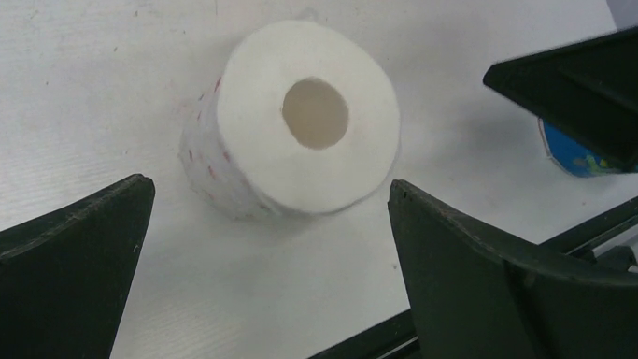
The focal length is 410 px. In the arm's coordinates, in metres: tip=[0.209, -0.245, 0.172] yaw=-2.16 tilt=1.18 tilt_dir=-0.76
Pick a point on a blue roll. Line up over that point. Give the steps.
Blue roll: pixel (575, 157)
Where the gripper would land: (190, 215)
Error right in the picture ≈ 0.394 m
Error up in the picture ≈ 0.072 m
Picture right, in the arm's axes = (cos(yaw), sin(yaw)) = (cos(-2.16), sin(-2.16)) = (-0.556, -0.831)
Picture up, in the arm's axes = (-sin(yaw), cos(yaw)) = (0.831, -0.556)
Move = error right × picture right + error up × picture up = 0.394 × (-0.556, -0.831) + 0.072 × (0.831, -0.556) = (-0.159, -0.367) m
Target = tip + move = (0.209, -0.245) + (-0.159, -0.367) = (0.050, -0.612) m
Length of the move = √((-0.159)² + (-0.367)²) = 0.400 m
Lined up before moving (within 0.02 m)? 0.400 ≥ 0.02, so no
